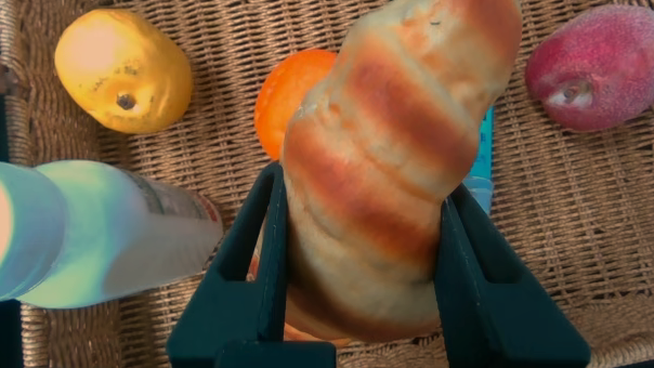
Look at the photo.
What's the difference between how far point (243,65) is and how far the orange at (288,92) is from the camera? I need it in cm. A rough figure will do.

Close to 8 cm.

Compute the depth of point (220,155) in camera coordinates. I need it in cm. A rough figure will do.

Depth: 25 cm.

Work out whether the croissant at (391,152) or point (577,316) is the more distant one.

Point (577,316), I'd say.

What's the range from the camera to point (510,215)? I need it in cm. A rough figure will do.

Roughly 24 cm.

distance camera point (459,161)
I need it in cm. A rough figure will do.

Point (459,161) sits about 9 cm away.

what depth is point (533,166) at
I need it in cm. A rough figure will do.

Maybe 24 cm.

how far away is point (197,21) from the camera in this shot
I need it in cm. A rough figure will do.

Maybe 26 cm.

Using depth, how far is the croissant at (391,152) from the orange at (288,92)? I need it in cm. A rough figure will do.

About 11 cm, straight-line.

